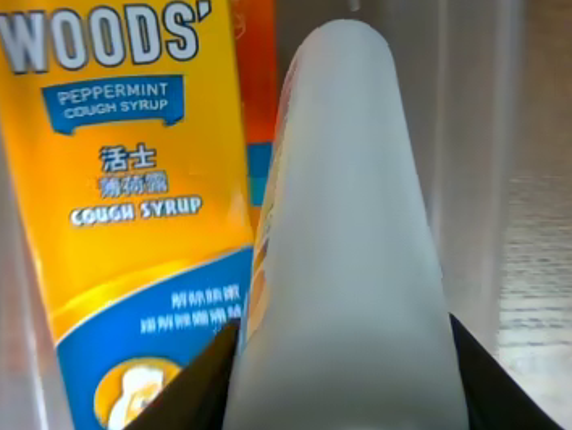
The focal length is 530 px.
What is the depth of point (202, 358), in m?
0.076
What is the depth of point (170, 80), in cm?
12.4
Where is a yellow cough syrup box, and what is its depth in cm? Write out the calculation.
Position in the image: (105, 28)
Edges: (20, 209), (246, 167)
Size in the image = sqrt((246 - 20)^2 + (209 - 167)^2) = 230 px
Real size ≈ 5.5 cm
Distance from the camera = focal length * real size / size in the image = 530 * 5.5 / 230 = 12.7 cm
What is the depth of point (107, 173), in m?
0.127
